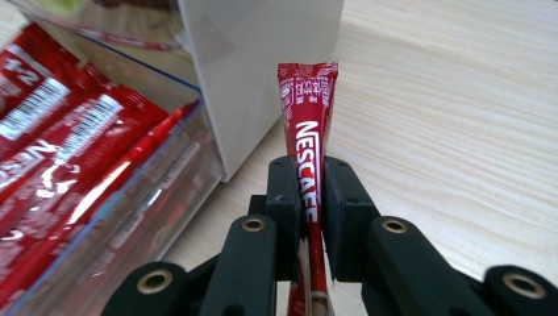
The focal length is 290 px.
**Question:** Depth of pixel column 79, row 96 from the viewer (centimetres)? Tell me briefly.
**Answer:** 14.5cm.

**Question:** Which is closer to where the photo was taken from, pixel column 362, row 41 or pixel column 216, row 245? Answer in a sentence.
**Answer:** Pretty sure it's pixel column 216, row 245.

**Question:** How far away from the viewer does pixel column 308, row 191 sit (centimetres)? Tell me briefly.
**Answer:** Around 9.1cm.

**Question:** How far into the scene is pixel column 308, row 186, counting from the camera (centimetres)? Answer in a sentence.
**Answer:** It's 9.1cm away.

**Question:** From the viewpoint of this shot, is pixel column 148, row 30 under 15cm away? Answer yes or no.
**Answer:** yes

